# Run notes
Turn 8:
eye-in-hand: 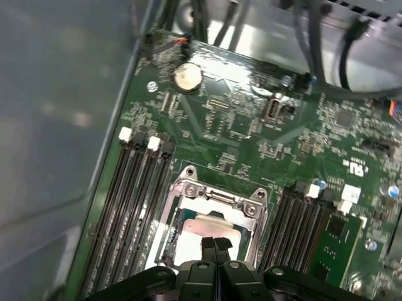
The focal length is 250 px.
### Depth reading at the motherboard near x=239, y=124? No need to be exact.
That's 0.19 metres.

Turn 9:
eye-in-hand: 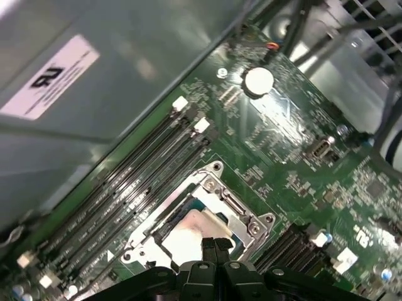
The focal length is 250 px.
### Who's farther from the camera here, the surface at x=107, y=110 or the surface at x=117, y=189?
The farther one is the surface at x=117, y=189.

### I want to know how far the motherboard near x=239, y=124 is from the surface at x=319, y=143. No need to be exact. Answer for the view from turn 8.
Approximately 0.06 metres.

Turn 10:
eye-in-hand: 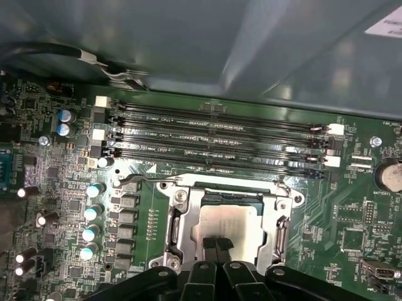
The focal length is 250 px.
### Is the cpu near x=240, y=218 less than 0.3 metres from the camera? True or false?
True

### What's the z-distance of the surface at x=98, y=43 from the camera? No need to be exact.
Estimated at 0.11 metres.

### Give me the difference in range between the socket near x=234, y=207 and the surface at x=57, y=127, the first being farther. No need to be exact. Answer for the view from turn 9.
Something like 0.08 metres.

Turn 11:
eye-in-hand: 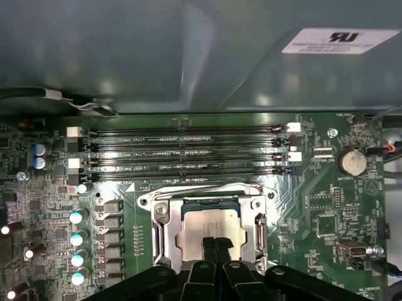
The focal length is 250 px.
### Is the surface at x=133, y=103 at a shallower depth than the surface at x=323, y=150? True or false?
True

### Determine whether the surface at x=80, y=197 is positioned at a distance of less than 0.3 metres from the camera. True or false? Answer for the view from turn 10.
True

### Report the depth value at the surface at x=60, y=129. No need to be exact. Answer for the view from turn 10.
The surface at x=60, y=129 sits about 0.16 metres away.

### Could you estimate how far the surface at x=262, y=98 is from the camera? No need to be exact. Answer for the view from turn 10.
I'd estimate 0.16 metres.

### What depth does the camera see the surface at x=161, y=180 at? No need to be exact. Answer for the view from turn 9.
It's roughly 0.18 metres from the lens.

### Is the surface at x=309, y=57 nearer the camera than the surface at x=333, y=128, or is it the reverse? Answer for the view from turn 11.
The surface at x=309, y=57, it seems.

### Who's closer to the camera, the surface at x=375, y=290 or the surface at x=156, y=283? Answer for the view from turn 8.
The nearer one is the surface at x=156, y=283.

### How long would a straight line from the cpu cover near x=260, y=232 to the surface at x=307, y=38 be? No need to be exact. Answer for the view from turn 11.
roughly 0.14 metres

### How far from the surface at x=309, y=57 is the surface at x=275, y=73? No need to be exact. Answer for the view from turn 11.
Around 0.02 metres.

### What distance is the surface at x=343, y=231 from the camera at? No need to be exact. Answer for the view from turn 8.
0.16 metres, roughly.

